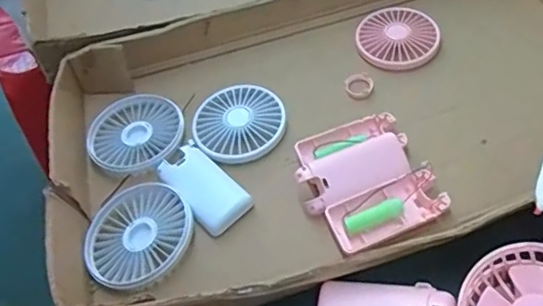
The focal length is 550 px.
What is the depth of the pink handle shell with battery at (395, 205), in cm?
43.7
